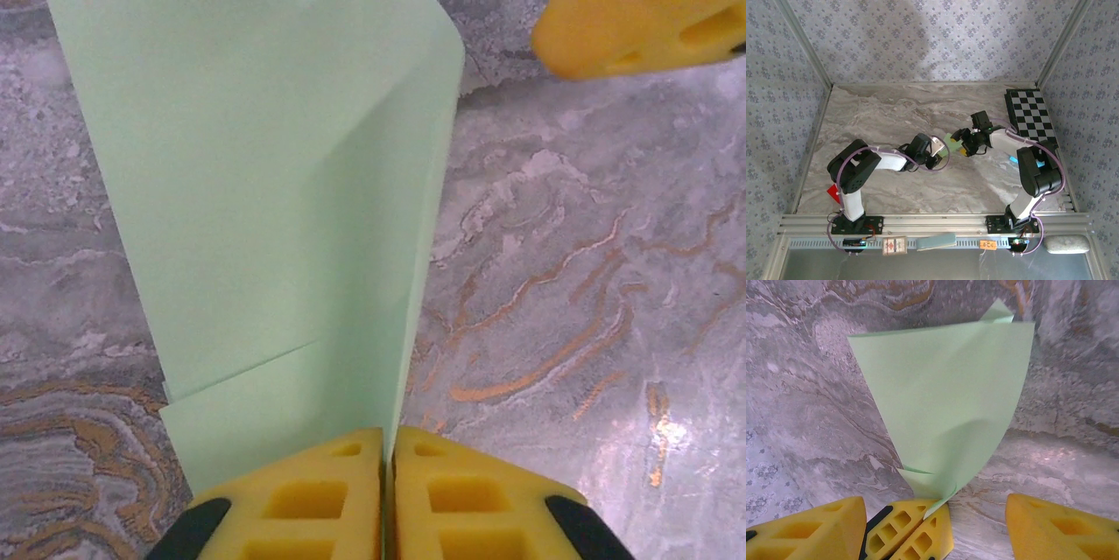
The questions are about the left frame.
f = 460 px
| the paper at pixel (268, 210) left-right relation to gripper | left |
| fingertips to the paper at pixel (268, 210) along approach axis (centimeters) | 3.5 |
